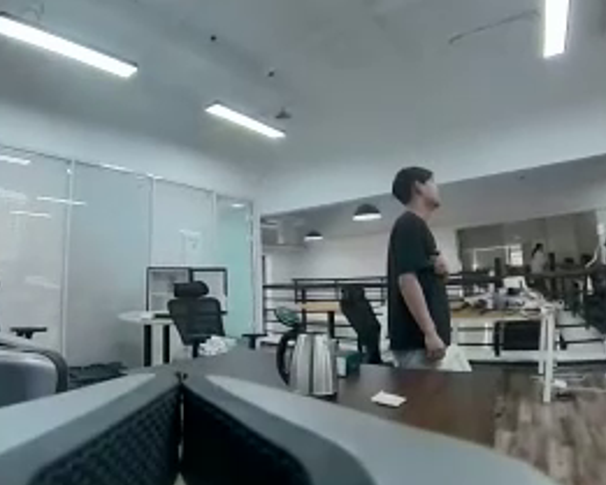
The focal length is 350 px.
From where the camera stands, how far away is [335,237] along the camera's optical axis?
6.822m

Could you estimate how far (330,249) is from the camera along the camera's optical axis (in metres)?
6.789

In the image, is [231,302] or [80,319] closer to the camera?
[80,319]

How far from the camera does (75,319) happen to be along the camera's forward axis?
3090 mm

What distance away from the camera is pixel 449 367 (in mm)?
2637

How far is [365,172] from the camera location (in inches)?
200.73

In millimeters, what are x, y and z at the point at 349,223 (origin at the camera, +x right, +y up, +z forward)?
(855, 333, 6656)

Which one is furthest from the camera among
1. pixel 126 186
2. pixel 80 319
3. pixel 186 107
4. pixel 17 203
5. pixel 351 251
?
pixel 351 251

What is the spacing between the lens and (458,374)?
1409mm

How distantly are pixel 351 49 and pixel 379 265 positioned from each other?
3632 millimetres

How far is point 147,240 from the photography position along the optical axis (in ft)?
12.939

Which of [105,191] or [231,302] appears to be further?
[231,302]

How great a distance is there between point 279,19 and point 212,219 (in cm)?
281.3

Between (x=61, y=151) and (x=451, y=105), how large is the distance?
484.8 centimetres

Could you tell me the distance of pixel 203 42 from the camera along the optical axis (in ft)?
11.535

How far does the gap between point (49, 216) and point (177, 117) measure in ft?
7.648

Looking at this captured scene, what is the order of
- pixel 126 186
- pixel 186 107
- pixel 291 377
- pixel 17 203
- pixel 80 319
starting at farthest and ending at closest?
pixel 186 107, pixel 126 186, pixel 80 319, pixel 17 203, pixel 291 377

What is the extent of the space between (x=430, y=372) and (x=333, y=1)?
3.457 metres

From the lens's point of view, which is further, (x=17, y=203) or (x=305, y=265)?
(x=305, y=265)

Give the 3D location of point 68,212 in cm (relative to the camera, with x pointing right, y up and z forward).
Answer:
(-239.6, 28.5, 307.7)

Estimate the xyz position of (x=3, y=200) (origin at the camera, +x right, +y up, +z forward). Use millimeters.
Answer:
(-2767, 354, 2487)

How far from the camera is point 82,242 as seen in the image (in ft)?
10.508

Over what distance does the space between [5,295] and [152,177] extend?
2255 millimetres
